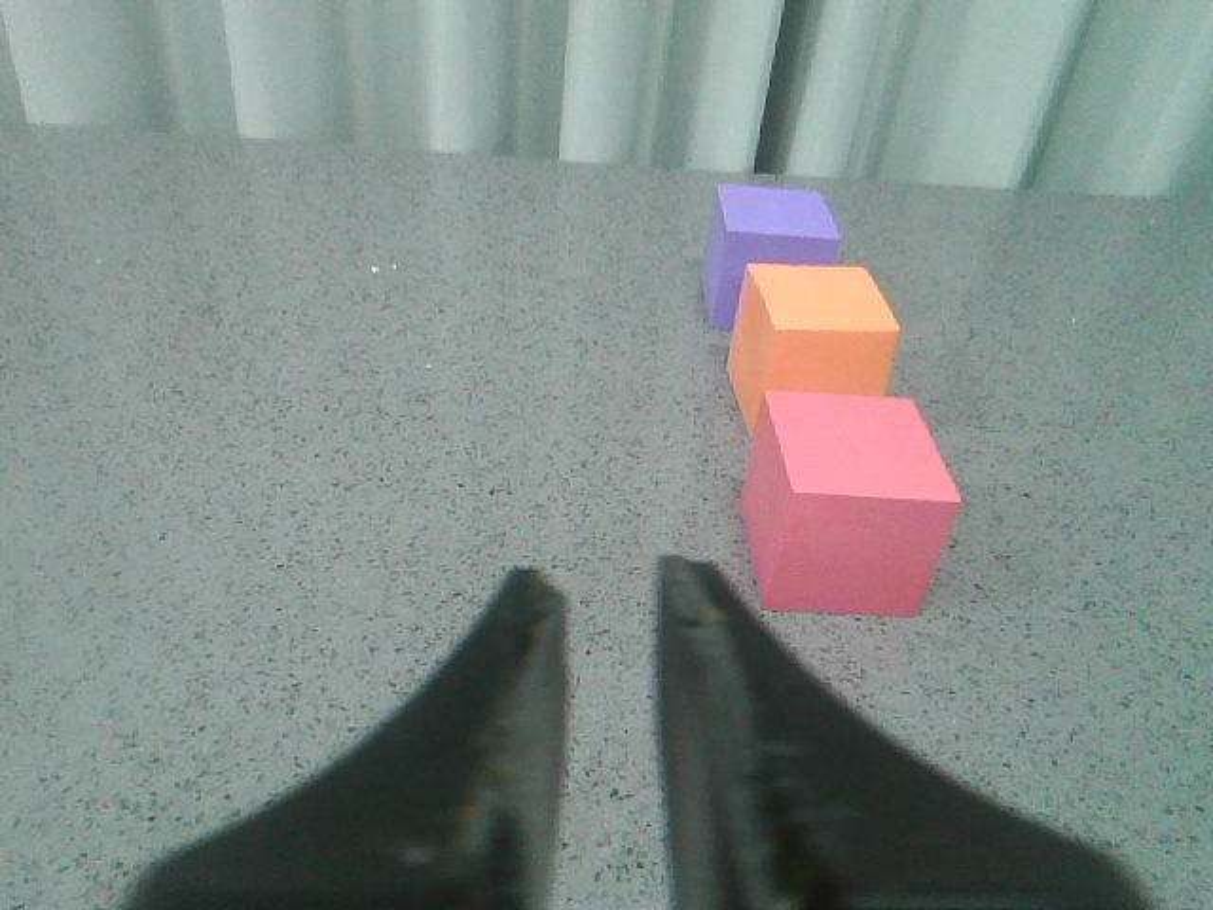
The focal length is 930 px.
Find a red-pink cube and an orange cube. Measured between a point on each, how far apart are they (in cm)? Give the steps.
Red-pink cube: pixel (848, 493), depth: about 32.2 cm
Orange cube: pixel (819, 330), depth: about 40.8 cm
Difference across the image: about 6.5 cm
Depth difference = 40.8 - 32.2 = 8.6 cm
Straight-line distance = sqrt(difference across the image^2 + depth difference^2) = sqrt(6.5^2 + 8.6^2) = 10.8 cm
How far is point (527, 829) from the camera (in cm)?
7.9
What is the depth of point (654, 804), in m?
0.29
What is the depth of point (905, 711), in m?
0.32
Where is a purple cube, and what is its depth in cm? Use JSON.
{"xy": [760, 222], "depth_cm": 49.3}
